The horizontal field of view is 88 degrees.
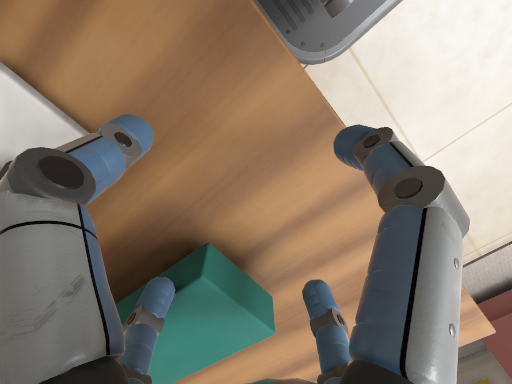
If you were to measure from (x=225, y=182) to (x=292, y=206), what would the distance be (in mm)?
47

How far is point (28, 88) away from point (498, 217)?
155.5 cm

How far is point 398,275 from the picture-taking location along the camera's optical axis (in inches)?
1.90

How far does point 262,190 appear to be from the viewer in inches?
6.70

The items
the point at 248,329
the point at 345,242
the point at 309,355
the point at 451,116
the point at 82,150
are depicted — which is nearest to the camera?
the point at 82,150

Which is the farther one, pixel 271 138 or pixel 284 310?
pixel 284 310

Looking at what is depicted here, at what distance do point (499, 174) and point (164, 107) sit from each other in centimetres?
135.4

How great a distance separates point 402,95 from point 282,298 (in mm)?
917

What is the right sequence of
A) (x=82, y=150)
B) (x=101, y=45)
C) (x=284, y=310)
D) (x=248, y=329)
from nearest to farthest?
(x=82, y=150) → (x=101, y=45) → (x=248, y=329) → (x=284, y=310)

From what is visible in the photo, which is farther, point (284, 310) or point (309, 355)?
point (309, 355)

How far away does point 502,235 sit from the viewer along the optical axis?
1.196 meters

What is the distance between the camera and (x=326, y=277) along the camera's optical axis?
210 mm

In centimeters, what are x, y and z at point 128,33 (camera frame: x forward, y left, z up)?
(12.6, 6.1, 7.6)

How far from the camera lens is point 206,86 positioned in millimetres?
139

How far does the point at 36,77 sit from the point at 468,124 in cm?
120.1

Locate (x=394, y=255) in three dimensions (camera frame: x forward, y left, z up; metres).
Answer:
(0.051, -0.027, -0.012)

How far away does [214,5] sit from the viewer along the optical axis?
0.121m

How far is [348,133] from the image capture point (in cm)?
9.7

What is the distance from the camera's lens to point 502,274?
1300mm

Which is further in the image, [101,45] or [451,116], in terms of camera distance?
[451,116]

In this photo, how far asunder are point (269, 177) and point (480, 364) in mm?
2200

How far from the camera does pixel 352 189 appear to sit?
0.171 meters

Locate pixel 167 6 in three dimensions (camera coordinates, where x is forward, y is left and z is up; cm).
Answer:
(12.1, 4.1, 8.5)
